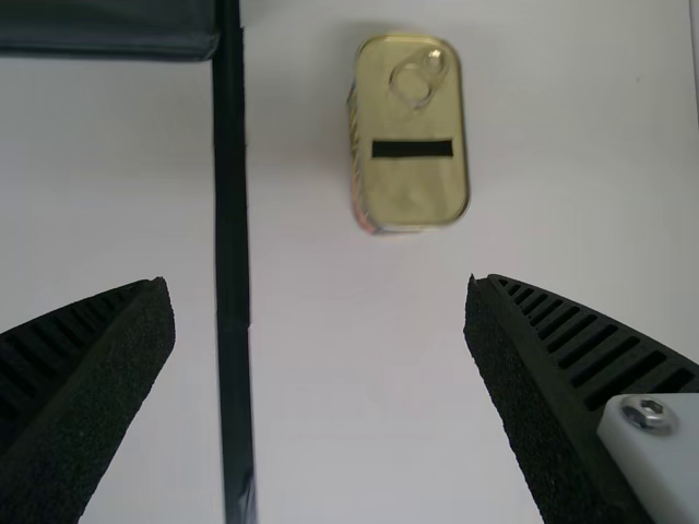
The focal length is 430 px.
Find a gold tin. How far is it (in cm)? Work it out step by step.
Pixel: (410, 179)
Edges: (402, 33), (412, 231)
Apparent span = √((412 - 402)² + (231 - 33)²) = 198 px
Real span ≈ 10.3 cm
Distance from the camera = focal length · real span / apparent span = 430 · 10.3 / 198 = 22.4 cm
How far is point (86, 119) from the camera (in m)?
0.242
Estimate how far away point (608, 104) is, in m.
0.280
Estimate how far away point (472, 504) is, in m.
0.256
